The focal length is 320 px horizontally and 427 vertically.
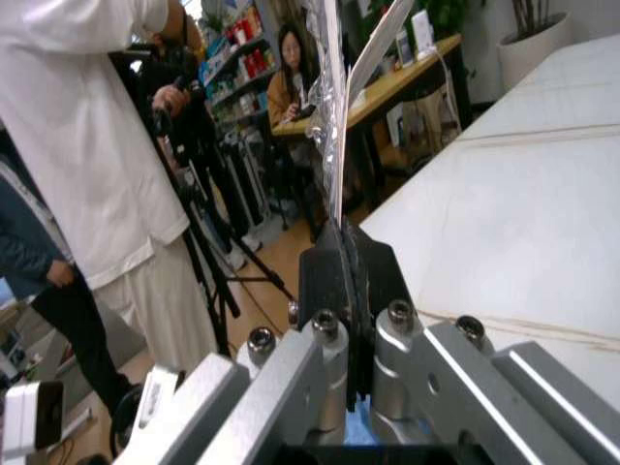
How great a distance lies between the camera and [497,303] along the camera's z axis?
34.6 cm

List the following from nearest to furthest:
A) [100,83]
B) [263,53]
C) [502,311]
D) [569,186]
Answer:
[502,311] < [569,186] < [100,83] < [263,53]

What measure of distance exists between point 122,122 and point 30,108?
0.195 meters

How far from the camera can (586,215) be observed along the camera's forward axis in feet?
1.221

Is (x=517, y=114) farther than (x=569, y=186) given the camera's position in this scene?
Yes

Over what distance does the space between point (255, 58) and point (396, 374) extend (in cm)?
288.4

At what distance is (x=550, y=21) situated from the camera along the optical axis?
193.4 cm

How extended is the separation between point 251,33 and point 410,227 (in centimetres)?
256.6

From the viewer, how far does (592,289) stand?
30.6cm

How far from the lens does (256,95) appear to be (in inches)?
116.72

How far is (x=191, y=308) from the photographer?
980mm

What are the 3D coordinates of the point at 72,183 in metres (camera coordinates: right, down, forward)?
(-0.621, -0.105, 0.823)

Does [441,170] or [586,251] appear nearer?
[586,251]

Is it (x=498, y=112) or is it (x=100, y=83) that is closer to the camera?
(x=498, y=112)

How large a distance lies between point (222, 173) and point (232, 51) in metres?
0.846

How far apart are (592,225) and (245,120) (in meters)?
3.066

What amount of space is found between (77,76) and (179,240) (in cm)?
41.2

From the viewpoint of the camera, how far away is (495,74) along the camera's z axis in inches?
99.15

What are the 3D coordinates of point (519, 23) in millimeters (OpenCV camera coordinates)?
(1387, -1036, 2009)

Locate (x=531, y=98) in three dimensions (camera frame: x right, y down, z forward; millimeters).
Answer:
(477, -219, 655)

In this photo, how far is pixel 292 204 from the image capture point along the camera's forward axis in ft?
9.290

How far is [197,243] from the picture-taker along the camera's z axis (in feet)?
3.701

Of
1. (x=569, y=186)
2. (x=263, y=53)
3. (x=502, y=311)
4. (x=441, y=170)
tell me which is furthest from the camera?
(x=263, y=53)
